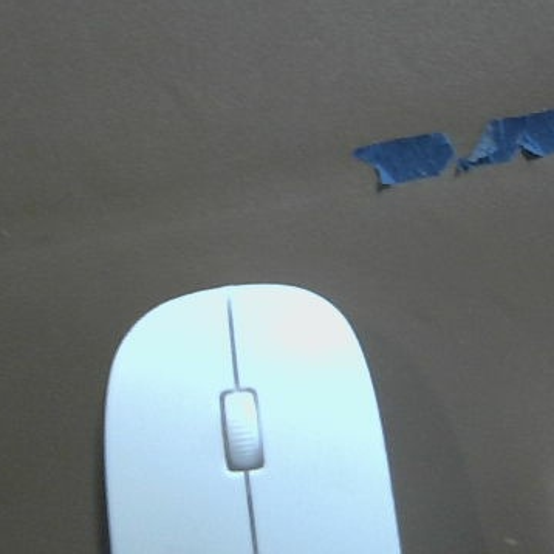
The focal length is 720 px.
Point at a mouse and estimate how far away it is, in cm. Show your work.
Location: (246, 441)
Opposite edges: (106, 418), (379, 418)
Size in pixels = 379 - 106 = 273 px
True size ≈ 5.5 cm
Depth = focal length · true size / size in pixels = 720 · 5.5 / 273 = 14.5 cm
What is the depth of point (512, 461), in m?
0.164
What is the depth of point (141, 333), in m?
0.149
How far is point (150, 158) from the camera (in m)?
0.163
